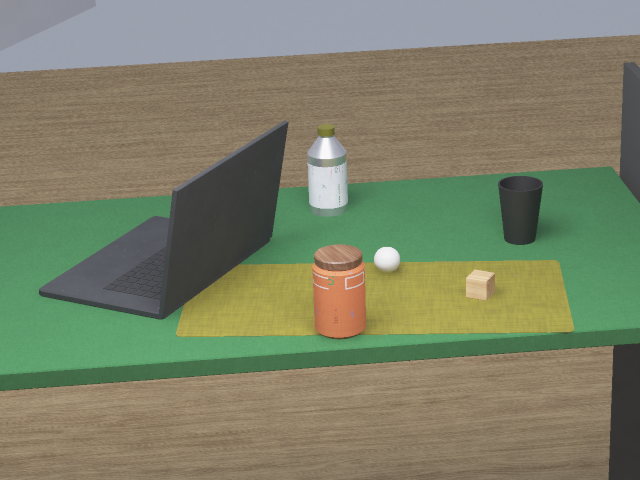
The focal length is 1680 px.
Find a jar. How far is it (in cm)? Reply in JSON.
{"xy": [339, 291], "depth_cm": 247.8}
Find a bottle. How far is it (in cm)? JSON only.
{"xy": [327, 174], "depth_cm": 295.0}
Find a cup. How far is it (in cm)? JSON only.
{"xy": [520, 208], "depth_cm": 279.7}
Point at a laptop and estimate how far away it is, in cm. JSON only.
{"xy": [197, 238], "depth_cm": 261.4}
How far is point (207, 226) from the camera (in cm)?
263.2
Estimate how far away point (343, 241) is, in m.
2.871
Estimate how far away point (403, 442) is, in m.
4.042
